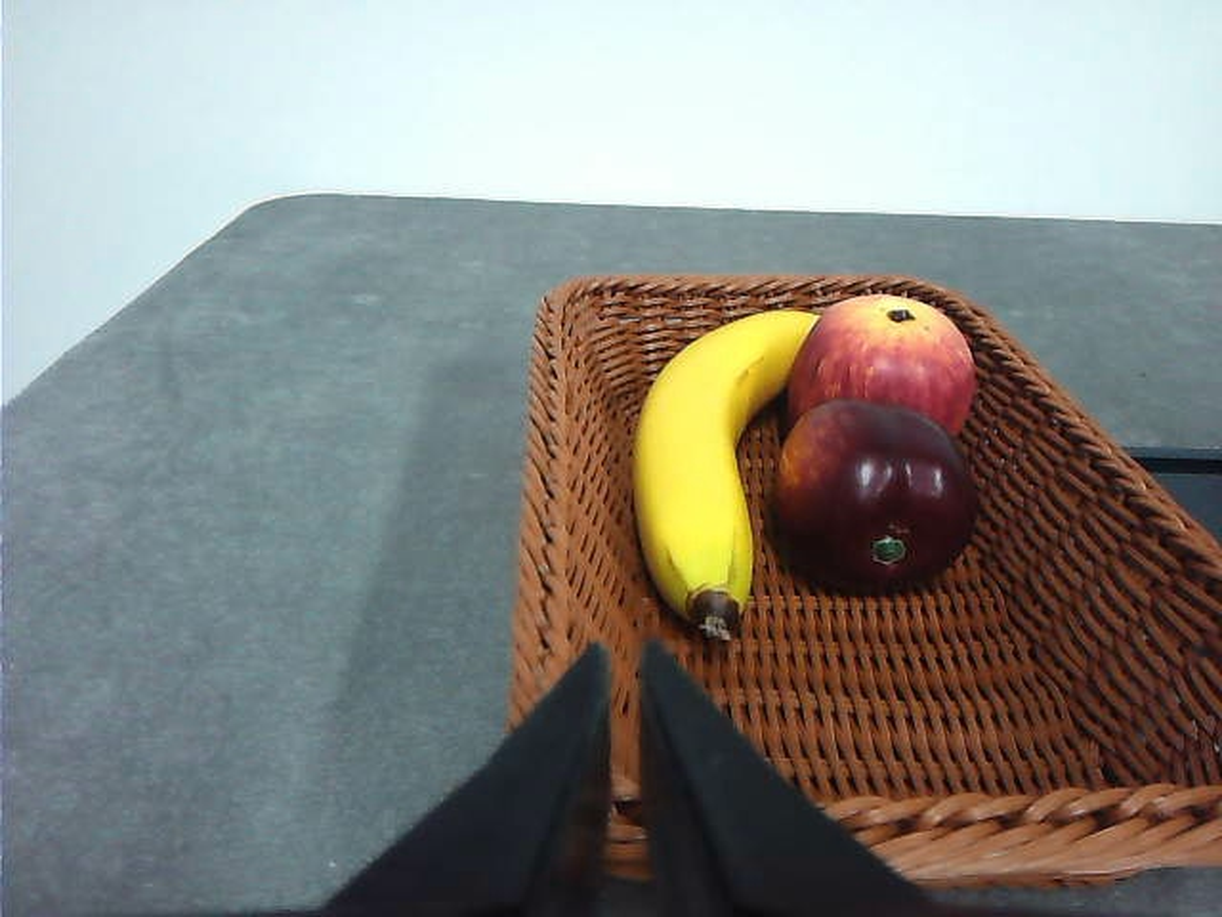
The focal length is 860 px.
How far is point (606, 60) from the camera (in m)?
0.644
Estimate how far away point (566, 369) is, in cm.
32.3
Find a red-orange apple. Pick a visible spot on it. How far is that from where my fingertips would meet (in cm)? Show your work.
Where the fingertips would meet: pixel (632, 667), depth ≈ 12.3 cm
Red-orange apple: pixel (875, 348), depth ≈ 31.9 cm
Forward = object depth − fingertip depth = 31.9 − 12.3 = 19.6 cm
Right of the fingertips ≈ 9.1 cm
Down from the fingertips ≈ -7.0 cm
Straight-line distance = √(forward² + right² + down²) = √(19.6² + 9.1² + (-7.0)²) = 22.7 cm
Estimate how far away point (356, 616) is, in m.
0.293
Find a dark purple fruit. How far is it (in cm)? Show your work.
Pixel: (875, 491)
Opposite edges: (778, 484), (975, 509)
Span in the image = √((975 − 778)² + (509 − 484)²) = 199 px
Physical span ≈ 6.2 cm
Distance from the camera = focal length × physical span ÷ span in the image = 860 × 6.2 ÷ 199 = 26.8 cm
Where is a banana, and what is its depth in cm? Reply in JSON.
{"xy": [694, 524], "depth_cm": 27.0}
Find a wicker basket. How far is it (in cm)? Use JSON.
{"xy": [1007, 721], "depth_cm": 25.4}
